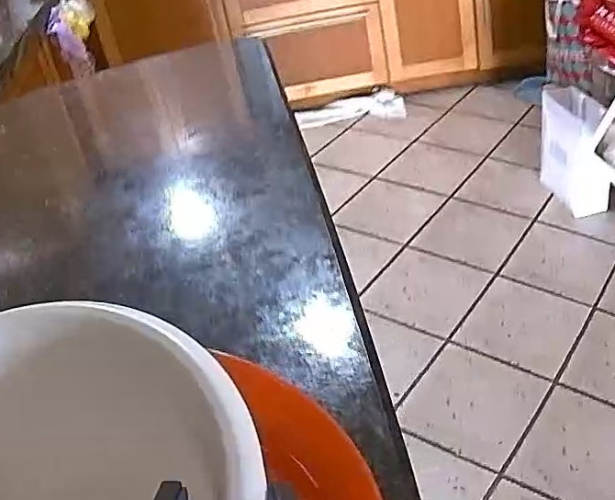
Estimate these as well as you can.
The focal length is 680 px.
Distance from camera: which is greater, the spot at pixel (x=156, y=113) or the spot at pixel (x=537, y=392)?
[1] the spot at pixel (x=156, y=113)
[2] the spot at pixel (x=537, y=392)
[2] the spot at pixel (x=537, y=392)
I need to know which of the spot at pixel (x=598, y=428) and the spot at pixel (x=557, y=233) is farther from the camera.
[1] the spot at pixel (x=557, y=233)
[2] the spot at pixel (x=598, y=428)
[1] the spot at pixel (x=557, y=233)
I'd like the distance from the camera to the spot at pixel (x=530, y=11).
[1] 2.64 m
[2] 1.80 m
[1] 2.64 m
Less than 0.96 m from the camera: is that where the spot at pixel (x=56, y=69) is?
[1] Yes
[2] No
[2] No
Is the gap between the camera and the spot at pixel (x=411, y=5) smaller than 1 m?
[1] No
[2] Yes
[1] No
